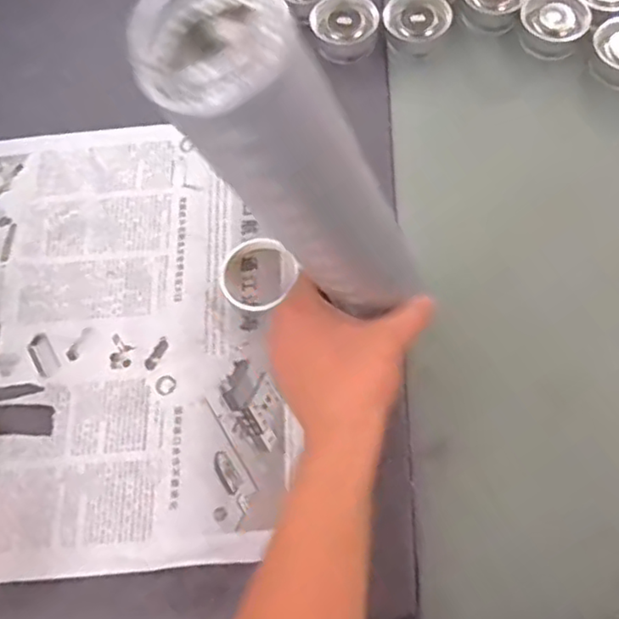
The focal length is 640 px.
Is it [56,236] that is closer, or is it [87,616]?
[87,616]

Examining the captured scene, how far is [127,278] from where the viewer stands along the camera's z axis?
0.556 meters

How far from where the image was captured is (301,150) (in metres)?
0.291

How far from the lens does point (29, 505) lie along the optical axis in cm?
48.9

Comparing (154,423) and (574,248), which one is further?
(574,248)

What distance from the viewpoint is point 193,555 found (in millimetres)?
469

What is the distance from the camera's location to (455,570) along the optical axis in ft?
1.571

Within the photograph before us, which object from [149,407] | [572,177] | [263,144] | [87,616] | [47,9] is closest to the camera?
[263,144]

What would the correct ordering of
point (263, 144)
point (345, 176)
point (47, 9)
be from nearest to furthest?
point (263, 144), point (345, 176), point (47, 9)

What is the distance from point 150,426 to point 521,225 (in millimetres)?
376

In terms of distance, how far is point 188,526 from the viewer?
0.478 m

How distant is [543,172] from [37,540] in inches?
20.15

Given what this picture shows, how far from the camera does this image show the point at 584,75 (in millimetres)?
587

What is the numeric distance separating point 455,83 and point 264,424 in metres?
0.372

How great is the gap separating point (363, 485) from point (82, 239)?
1.105ft

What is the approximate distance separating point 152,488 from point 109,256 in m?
0.200

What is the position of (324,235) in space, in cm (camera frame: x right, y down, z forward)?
(0.9, -4.0, 34.6)

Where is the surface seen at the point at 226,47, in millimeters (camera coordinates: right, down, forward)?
(-31, -100, 241)

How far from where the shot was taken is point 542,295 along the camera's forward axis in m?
0.593

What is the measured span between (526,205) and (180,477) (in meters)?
0.388

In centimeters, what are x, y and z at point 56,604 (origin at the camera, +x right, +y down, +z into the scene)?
(-17.2, 20.1, 46.8)

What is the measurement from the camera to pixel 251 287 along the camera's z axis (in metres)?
0.545
